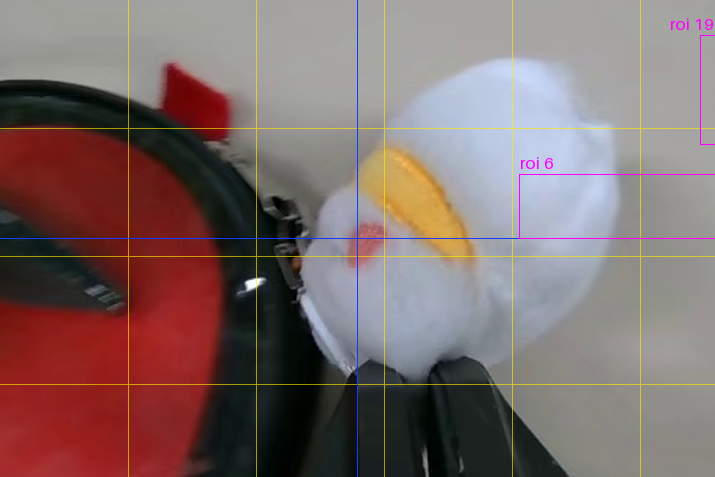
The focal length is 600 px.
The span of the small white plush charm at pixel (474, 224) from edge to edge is 0.057 m.
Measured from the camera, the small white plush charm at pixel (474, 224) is 0.090 m away.
